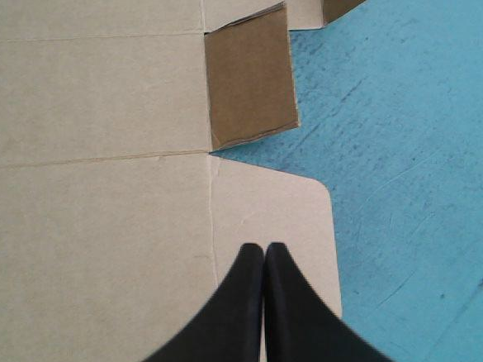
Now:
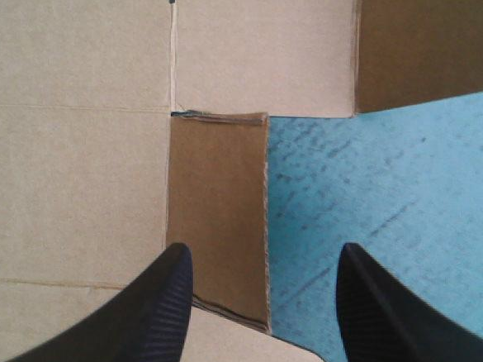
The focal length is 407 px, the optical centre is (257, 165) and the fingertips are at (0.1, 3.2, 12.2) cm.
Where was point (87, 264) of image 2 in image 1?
[155, 140]
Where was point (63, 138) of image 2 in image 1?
[128, 56]
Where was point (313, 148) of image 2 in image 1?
[300, 50]
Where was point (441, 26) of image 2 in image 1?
out of view
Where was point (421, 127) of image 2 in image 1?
[364, 31]
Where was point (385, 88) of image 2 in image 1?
[342, 0]
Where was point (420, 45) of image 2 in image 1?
out of view
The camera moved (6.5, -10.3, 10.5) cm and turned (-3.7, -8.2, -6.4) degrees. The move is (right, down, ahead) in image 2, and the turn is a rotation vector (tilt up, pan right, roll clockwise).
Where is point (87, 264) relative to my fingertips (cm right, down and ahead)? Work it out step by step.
In image 1: (155, 140)
Lens distortion: small
Corrected for the turn = (155, 140) rotated by (3.7, 8.2, 6.4) degrees = (219, 107)
Disparity in y = 107 - 264 = -157 px
Pixels from centre = 107 - 165 = -58 px
Depth = (focal length × move down - pixels from centre × move ahead) / disparity = (407 × (-10.3) - (-58) × 10.5) / (-157) = (-4192.1 - (-609)) / (-157) = -3583.1 / (-157) = 22.8 cm
Right of the camera = (x - centre x) × depth / focal length = (87 - 257) × 22.8 / 407 = -9.5 cm
Down from the camera = (y - centre y) × depth / focal length = (264 - 165) × 22.8 / 407 = 5.5 cm
Offset = (right, down, depth) - fingertips = (-9.5, 5.5, 22.8) - (0.1, 3.2, 12.2) = (-9.6, 2.3, 10.6) cm
Would the fingertips close on that exact spot? no
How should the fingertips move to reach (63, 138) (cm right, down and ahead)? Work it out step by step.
In image 1: (128, 56)
Lens distortion: small
Corrected for the turn = (128, 56) rotated by (3.7, 8.2, 6.4) degrees = (202, 21)
Disparity in x = 202 - 63 = 139 px
Pixels from centre = 202 - 257 = -55 px
Depth = (focal length × move right - pixels from centre × move ahead) / disparity = (407 × 6.5 - (-55) × 10.5) / 139 = (2645.5 - (-577.5)) / 139 = 3223 / 139 = 23.2 cm
Right of the camera = (x - centre x) × depth / focal length = (63 - 257) × 23.2 / 407 = -11.1 cm
Down from the camera = (y - centre y) × depth / focal length = (138 - 165) × 23.2 / 407 = -1.5 cm
Offset = (right, down, depth) - fingertips = (-11.1, -1.5, 23.2) - (0.1, 3.2, 12.2) = (-11.2, -4.7, 11.0) cm
Would the fingertips close on that exact spot? no
